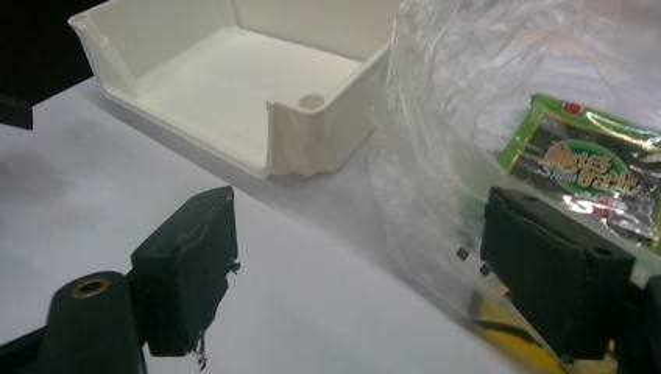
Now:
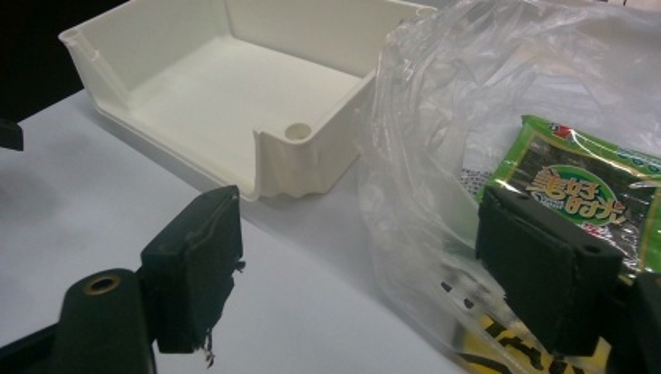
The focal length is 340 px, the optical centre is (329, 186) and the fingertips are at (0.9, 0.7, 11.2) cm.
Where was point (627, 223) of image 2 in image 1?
[640, 195]
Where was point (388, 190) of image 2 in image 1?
[404, 156]
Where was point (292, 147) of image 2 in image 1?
[305, 117]
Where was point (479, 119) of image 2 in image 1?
[487, 100]
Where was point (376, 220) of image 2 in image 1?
[388, 195]
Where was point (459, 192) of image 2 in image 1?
[477, 153]
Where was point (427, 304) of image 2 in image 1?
[443, 274]
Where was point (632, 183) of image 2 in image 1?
[643, 157]
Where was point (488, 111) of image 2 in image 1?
[497, 92]
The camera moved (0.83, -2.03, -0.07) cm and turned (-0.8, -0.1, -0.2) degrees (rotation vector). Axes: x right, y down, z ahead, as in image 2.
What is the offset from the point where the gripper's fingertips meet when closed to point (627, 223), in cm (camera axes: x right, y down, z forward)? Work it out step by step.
Same point in image 1: (640, 195)
Lens distortion: small
With the camera's turn undone = (640, 195) rotated by (0.8, 0.1, 0.2) degrees = (641, 191)
Disparity in y = 191 - 223 = -32 px
Pixels from centre = 191 - 186 = 5 px
Depth = (focal length * move down - pixels from centre * move ahead) / disparity = (340 * (-2.03) - 5 * (-0.07)) / (-32) = (-690.2 - (-0.35)) / (-32) = -689.85 / (-32) = 21.6 cm
Right of the camera ~ 19.1 cm
Down from the camera ~ 2.4 cm
From the fingertips = (right, down, depth) - fingertips = (19.1, 2.4, 21.6) - (0.9, 0.7, 11.2) = (18.2, 1.7, 10.4) cm
Would closing now pinch that exact spot? no
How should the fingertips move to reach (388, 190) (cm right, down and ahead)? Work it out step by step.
Same point in image 1: (404, 156)
Lens distortion: small
With the camera's turn undone = (404, 156) rotated by (0.8, 0.1, 0.2) degrees = (405, 151)
Disparity in y = 151 - 190 = -39 px
Pixels from centre = 151 - 186 = -35 px
Depth = (focal length * move down - pixels from centre * move ahead) / disparity = (340 * (-2.03) - (-35) * (-0.07)) / (-39) = (-690.2 - 2.45) / (-39) = -692.65 / (-39) = 17.8 cm
Right of the camera = (x - centre x) * depth / focal length = (388 - 329) * 17.8 / 340 = 3.1 cm
Down from the camera = (y - centre y) * depth / focal length = (190 - 186) * 17.8 / 340 = 0.2 cm
From the fingertips = (right, down, depth) - fingertips = (3.1, 0.2, 17.8) - (0.9, 0.7, 11.2) = (2.2, -0.5, 6.6) cm
Would closing now pinch that exact spot? no
